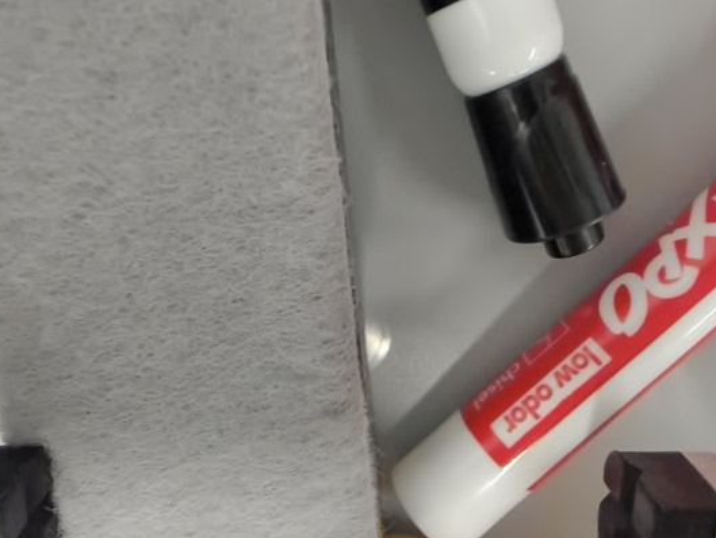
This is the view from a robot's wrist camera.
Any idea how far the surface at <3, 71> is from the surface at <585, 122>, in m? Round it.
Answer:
about 0.08 m
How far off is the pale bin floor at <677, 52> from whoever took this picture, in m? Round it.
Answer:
about 0.11 m
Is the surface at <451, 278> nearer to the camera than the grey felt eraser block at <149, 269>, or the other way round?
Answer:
the grey felt eraser block at <149, 269>
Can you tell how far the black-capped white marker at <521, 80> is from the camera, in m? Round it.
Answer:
about 0.10 m
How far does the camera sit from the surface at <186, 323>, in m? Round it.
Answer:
about 0.09 m
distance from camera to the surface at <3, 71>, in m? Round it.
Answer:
about 0.08 m
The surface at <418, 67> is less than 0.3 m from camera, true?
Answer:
yes
